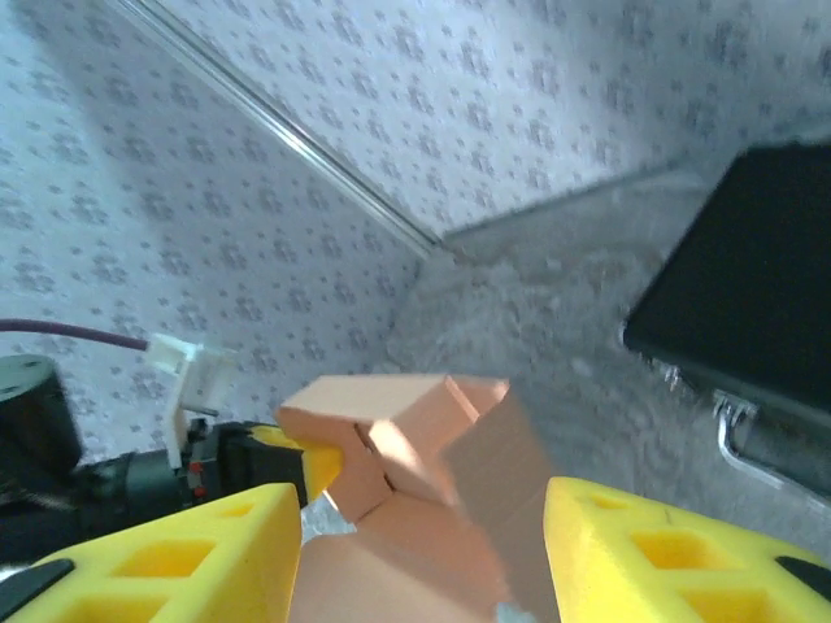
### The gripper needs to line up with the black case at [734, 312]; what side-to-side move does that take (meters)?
0.223 to the right

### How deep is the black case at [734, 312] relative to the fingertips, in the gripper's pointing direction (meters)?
0.250

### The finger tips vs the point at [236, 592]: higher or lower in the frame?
higher

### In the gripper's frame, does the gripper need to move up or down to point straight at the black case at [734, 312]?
down

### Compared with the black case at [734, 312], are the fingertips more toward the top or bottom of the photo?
bottom

